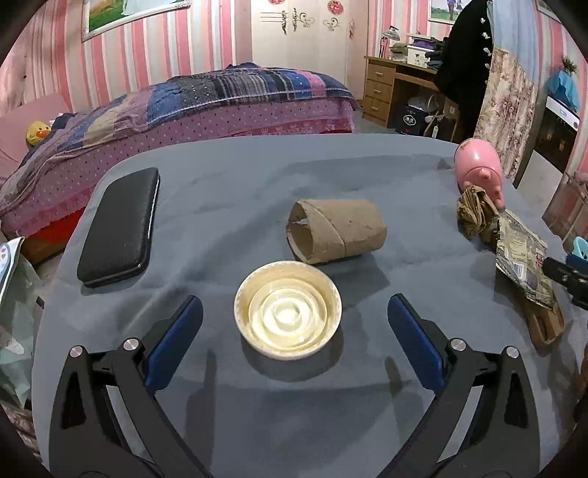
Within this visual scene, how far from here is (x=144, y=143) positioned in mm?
723

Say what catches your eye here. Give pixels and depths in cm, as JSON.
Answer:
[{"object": "cream lid", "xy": [287, 309], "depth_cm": 13.3}]

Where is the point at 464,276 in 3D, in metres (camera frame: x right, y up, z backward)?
(0.145, -0.037, -0.151)

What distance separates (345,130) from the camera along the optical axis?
113.5 cm

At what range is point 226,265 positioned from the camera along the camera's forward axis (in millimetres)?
158

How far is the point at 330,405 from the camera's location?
95 millimetres

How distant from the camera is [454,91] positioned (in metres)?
1.097

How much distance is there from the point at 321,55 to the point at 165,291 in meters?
2.847

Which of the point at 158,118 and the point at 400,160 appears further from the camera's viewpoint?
the point at 158,118

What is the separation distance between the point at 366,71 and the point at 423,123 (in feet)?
2.769

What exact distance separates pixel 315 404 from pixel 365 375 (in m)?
0.033

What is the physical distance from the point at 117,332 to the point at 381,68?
254.2 cm

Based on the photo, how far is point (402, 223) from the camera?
0.644 feet

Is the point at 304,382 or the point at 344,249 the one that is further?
the point at 344,249

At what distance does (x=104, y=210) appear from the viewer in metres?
0.183

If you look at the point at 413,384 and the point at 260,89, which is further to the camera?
the point at 260,89

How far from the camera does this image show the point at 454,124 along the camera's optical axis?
1369 mm

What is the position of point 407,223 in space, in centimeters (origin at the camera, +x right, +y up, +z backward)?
(10.7, 0.9, -19.6)
